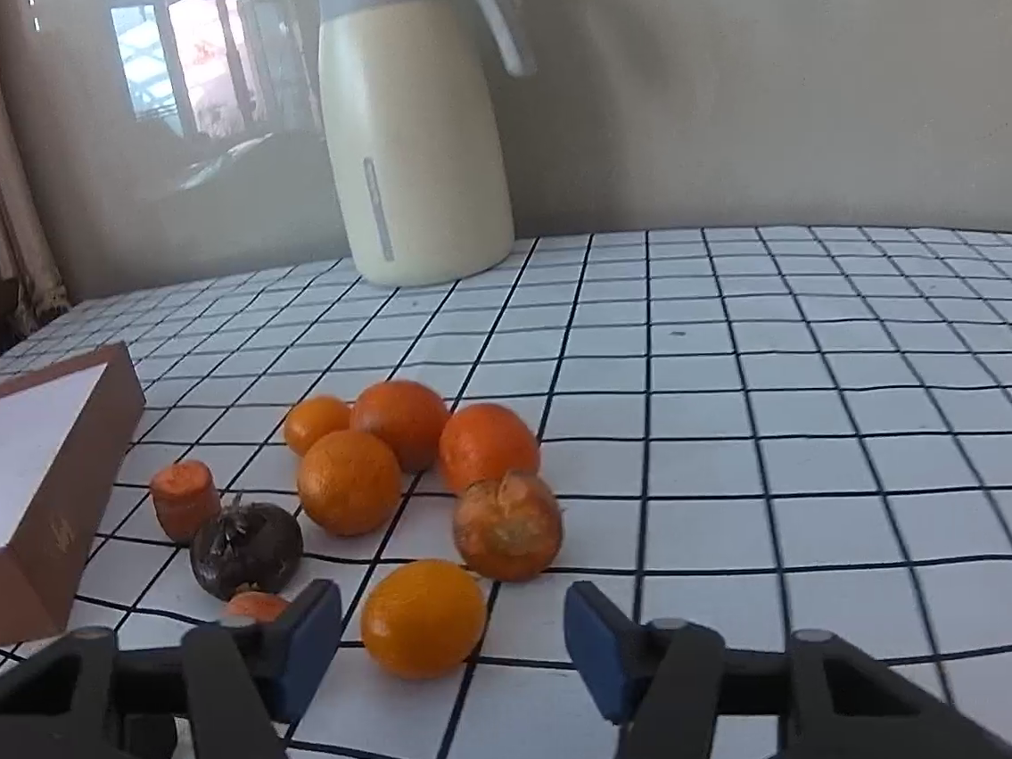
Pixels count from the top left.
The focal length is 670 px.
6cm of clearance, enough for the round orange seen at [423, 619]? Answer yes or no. Yes
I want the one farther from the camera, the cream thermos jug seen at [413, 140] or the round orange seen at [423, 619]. cream thermos jug
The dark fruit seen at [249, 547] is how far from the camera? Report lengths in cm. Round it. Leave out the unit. 22
